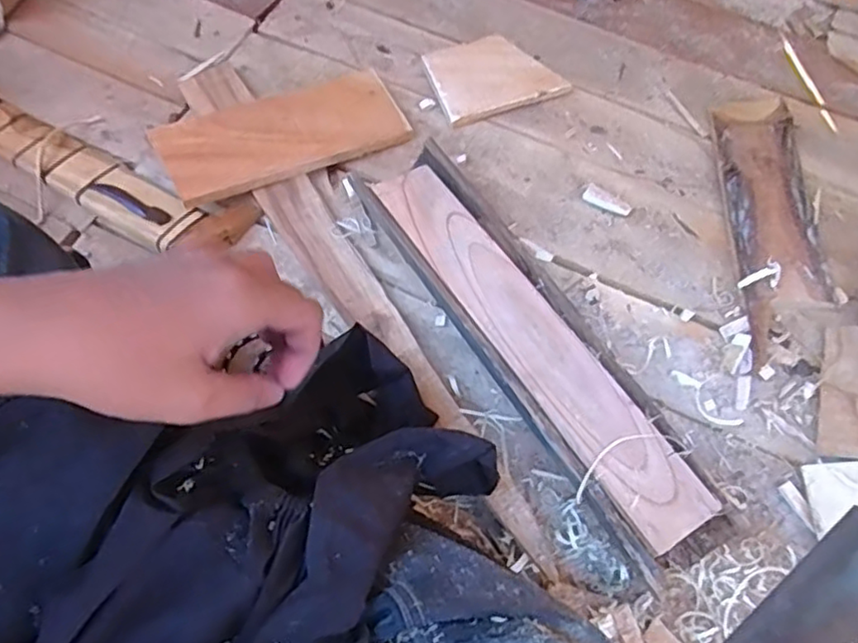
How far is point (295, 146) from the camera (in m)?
0.645
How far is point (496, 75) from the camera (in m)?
0.699
